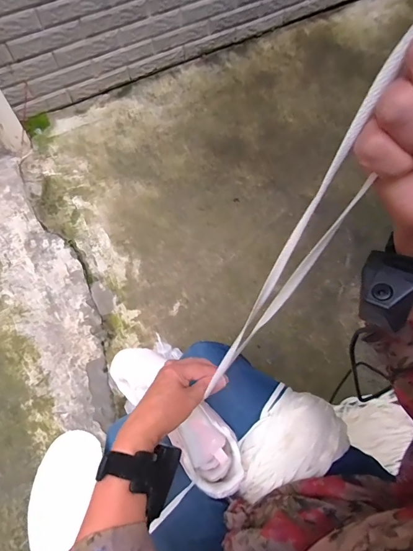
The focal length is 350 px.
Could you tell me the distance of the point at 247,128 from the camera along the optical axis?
4.717ft

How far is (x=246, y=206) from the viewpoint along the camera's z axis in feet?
4.09

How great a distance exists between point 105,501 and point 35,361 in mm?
785

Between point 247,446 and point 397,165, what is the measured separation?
1.552 feet

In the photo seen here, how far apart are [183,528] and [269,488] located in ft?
0.43

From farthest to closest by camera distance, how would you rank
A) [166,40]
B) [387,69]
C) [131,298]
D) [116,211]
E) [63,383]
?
[166,40], [116,211], [131,298], [63,383], [387,69]

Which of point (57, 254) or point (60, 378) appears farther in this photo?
point (57, 254)

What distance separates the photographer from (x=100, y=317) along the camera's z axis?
1049mm

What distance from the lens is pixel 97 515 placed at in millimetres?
305

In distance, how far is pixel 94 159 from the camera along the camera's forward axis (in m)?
1.29

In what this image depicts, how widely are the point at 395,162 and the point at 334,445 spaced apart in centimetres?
46.0

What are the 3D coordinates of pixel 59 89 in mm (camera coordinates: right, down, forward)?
(-561, -713, 1323)

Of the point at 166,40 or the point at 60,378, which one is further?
the point at 166,40

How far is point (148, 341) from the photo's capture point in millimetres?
1006

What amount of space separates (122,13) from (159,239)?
82.0cm

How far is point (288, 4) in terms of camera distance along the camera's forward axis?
5.165ft

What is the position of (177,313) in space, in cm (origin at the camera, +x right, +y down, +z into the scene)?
(-8.8, 11.4, 105.5)

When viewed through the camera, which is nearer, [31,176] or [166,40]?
[31,176]

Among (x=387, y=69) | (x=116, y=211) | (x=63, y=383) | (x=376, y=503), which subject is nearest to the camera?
(x=387, y=69)

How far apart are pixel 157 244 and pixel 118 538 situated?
0.93 m

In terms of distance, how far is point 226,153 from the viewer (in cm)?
134.0

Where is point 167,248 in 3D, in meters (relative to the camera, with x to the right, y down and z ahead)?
(-0.129, -0.090, 1.153)

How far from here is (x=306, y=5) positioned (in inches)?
64.15
